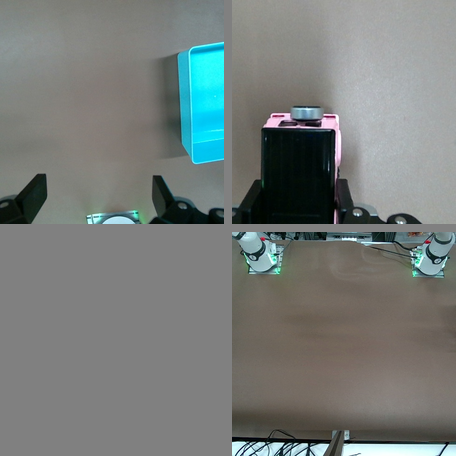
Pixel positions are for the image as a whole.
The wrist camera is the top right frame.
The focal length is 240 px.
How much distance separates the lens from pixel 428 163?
0.193 meters

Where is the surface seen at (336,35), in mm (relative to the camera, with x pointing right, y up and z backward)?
(-6, 59, -181)

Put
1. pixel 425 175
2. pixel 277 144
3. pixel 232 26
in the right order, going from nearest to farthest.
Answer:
pixel 277 144, pixel 232 26, pixel 425 175

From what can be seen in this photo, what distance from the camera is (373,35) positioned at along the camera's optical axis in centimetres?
18.3

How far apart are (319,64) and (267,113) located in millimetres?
55

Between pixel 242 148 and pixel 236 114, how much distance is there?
0.027m

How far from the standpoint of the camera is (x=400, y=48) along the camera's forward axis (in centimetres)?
18.6

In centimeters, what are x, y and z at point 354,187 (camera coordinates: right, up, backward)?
(0.7, -5.8, -18.9)

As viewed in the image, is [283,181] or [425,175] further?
[425,175]

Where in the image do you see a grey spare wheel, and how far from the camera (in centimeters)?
(307, 113), 14.6 centimeters

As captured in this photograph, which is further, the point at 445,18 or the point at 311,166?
the point at 445,18

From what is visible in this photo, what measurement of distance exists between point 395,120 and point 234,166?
129 millimetres

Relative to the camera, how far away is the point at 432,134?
0.631 feet

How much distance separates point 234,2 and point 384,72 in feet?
0.417

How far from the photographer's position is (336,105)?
18.4 centimetres

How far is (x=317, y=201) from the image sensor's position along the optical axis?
0.448 feet

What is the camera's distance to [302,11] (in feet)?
0.581

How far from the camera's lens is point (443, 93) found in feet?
0.627
